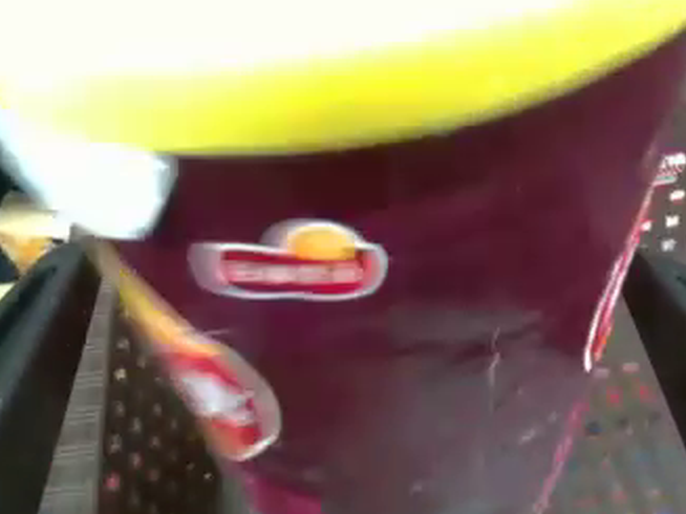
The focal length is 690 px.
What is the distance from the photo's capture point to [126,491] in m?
0.193

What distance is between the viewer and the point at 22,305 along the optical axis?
10.2cm

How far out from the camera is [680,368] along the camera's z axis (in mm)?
108

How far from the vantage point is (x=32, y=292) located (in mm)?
105

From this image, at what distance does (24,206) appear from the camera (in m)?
0.548

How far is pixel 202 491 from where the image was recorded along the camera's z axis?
232 mm

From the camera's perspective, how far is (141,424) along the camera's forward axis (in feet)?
0.688

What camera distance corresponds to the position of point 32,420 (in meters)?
0.091
